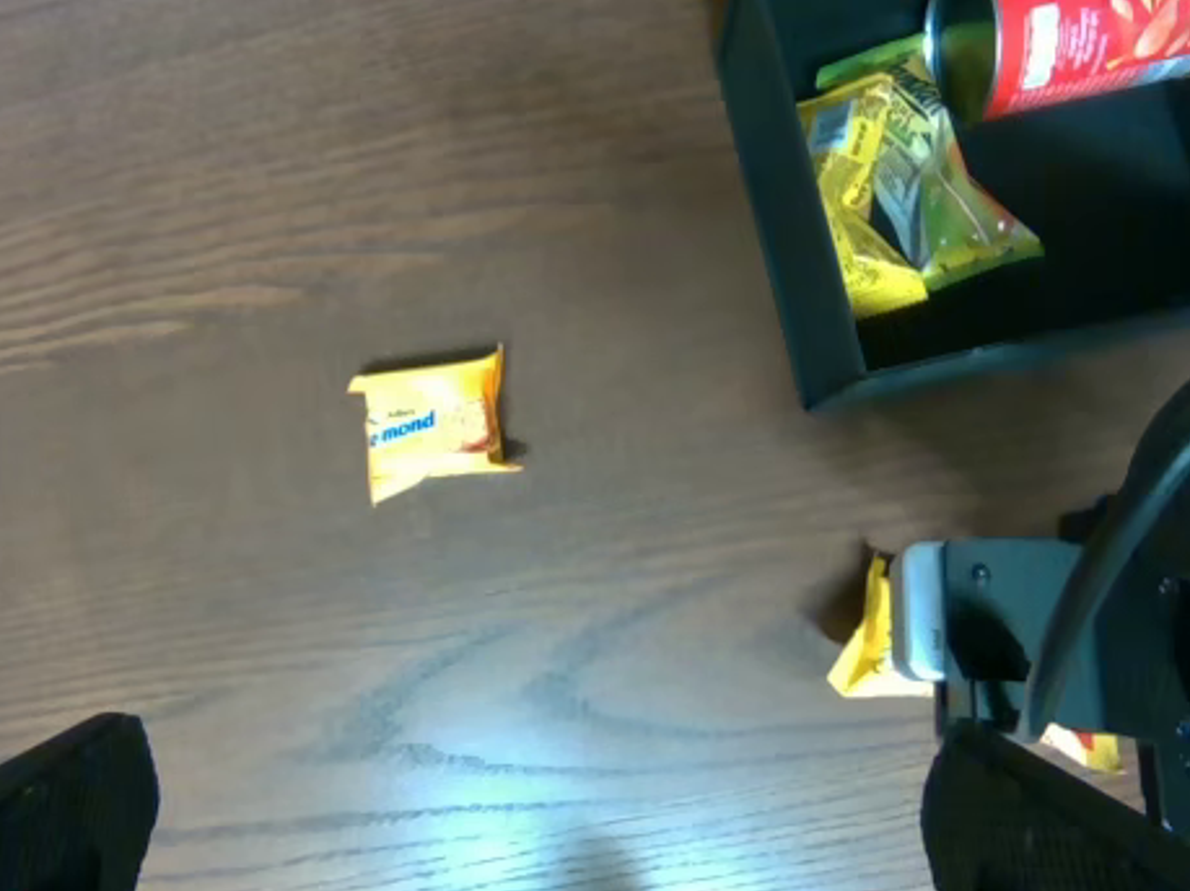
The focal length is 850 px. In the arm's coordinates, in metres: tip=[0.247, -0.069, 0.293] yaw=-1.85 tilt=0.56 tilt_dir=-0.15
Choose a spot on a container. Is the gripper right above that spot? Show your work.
Container: at (1175, 180)
Spot straight below the gripper: (581, 597)
Offset right in the picture ≈ 0.272 m
Offset up in the picture ≈ 0.194 m
Picture right, in the arm's axes = (cos(yaw), sin(yaw)) = (cos(-1.85), sin(-1.85)) = (-0.276, -0.961)
Picture up, in the arm's axes = (-sin(yaw), cos(yaw)) = (0.961, -0.276)
Move = offset right × picture right + offset up × picture up = 0.272 × (-0.276, -0.961) + 0.194 × (0.961, -0.276) = (0.111, -0.315) m
Goal = tip + move = (0.247, -0.069) + (0.111, -0.315) = (0.358, -0.384) m
Distance to move = √(0.111² + (-0.315)²) = 0.334 m
Lined up (within 0.02 m)? 0.334 ≥ 0.02, so no
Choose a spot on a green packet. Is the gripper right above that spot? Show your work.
Green packet: at (960, 239)
Spot straight below the gripper: (581, 597)
Offset right in the picture ≈ 0.162 m
Offset up in the picture ≈ 0.157 m
Picture right, in the arm's axes = (cos(yaw), sin(yaw)) = (cos(-1.85), sin(-1.85)) = (-0.276, -0.961)
Picture up, in the arm's axes = (-sin(yaw), cos(yaw)) = (0.961, -0.276)
Move = offset right × picture right + offset up × picture up = 0.162 × (-0.276, -0.961) + 0.157 × (0.961, -0.276) = (0.106, -0.199) m
Goal = tip + move = (0.247, -0.069) + (0.106, -0.199) = (0.353, -0.268) m
Distance to move = √(0.106² + (-0.199)²) = 0.225 m
Lined up (within 0.02 m)? 0.225 ≥ 0.02, so no
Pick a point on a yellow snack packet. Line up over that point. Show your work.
Yellow snack packet: at (431, 402)
Spot straight below the gripper: (581, 597)
Offset right in the picture ≈ -0.068 m
Offset up in the picture ≈ 0.088 m
Picture right, in the arm's axes = (cos(yaw), sin(yaw)) = (cos(-1.85), sin(-1.85)) = (-0.276, -0.961)
Picture up, in the arm's axes = (-sin(yaw), cos(yaw)) = (0.961, -0.276)
Move = offset right × picture right + offset up × picture up = -0.068 × (-0.276, -0.961) + 0.088 × (0.961, -0.276) = (0.103, 0.041) m
Goal = tip + move = (0.247, -0.069) + (0.103, 0.041) = (0.350, -0.028) m
Distance to move = √(0.103² + 0.041²) = 0.111 m
Lined up to begin with (within 0.02 m)? 0.111 ≥ 0.02, so no
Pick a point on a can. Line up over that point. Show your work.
Can: at (1025, 53)
Spot straight below the gripper: (581, 597)
Offset right in the picture ≈ 0.178 m
Offset up in the picture ≈ 0.222 m
Picture right, in the arm's axes = (cos(yaw), sin(yaw)) = (cos(-1.85), sin(-1.85)) = (-0.276, -0.961)
Picture up, in the arm's axes = (-sin(yaw), cos(yaw)) = (0.961, -0.276)
Move = offset right × picture right + offset up × picture up = 0.178 × (-0.276, -0.961) + 0.222 × (0.961, -0.276) = (0.164, -0.232) m
Goal = tip + move = (0.247, -0.069) + (0.164, -0.232) = (0.411, -0.301) m
Distance to move = √(0.164² + (-0.232)²) = 0.284 m
Lined up to begin with (within 0.02 m)? 0.284 ≥ 0.02, so no
